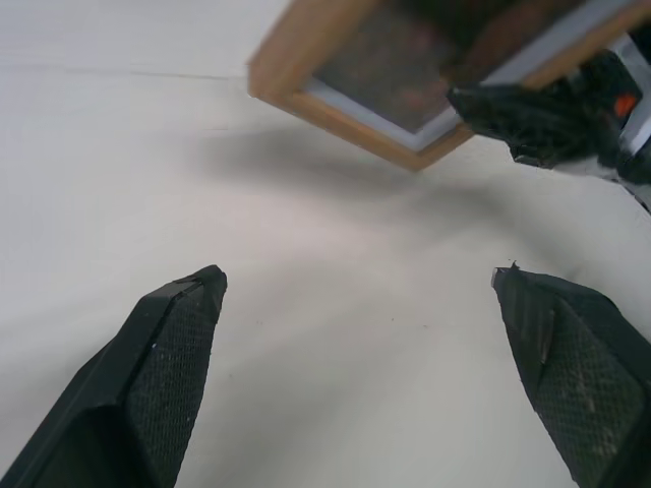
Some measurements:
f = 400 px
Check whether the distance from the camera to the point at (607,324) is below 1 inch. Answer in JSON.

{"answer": false}

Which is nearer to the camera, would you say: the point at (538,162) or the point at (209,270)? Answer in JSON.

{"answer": "point at (209,270)"}

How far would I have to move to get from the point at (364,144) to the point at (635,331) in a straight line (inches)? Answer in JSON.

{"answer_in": 7.8}

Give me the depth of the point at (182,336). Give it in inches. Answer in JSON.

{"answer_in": 3.0}

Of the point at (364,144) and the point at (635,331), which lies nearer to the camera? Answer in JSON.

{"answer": "point at (635,331)"}

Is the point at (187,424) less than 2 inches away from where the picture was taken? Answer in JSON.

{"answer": false}

